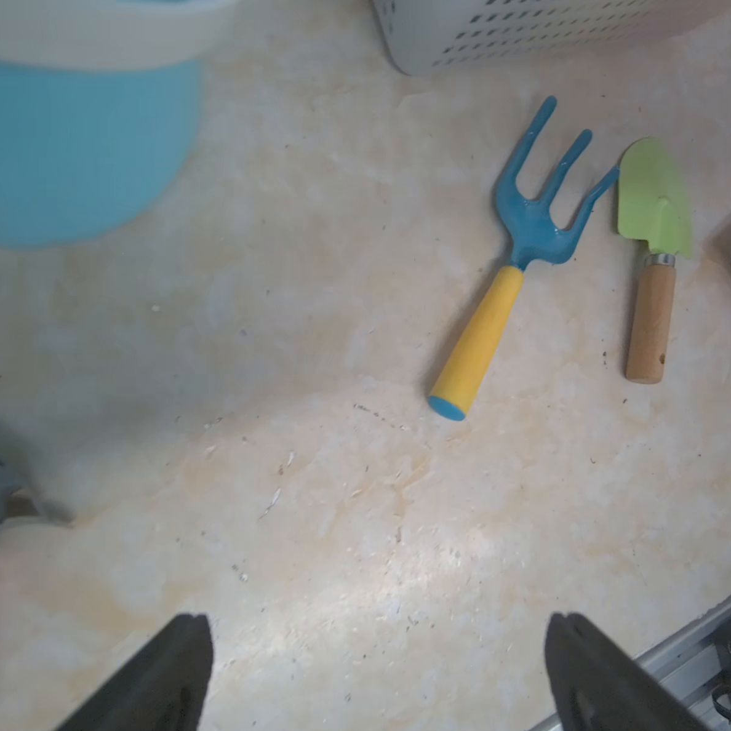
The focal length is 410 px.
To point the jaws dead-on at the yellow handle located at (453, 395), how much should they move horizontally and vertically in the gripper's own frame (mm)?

Right: 52 mm, down: 25 mm

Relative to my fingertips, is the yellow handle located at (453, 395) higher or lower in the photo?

Higher

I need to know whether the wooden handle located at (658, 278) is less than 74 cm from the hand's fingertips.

Yes

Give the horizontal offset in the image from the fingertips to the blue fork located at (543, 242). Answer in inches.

Right: 4.8 in

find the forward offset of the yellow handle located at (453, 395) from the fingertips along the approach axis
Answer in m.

0.147 m

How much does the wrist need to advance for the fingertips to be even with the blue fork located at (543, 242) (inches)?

9.0 in

